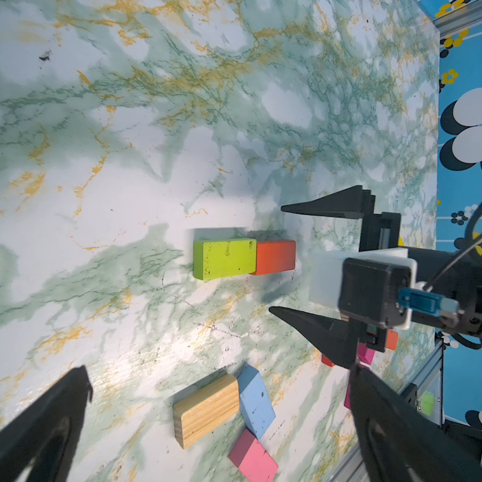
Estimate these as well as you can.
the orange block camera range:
27.2 cm
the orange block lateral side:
right
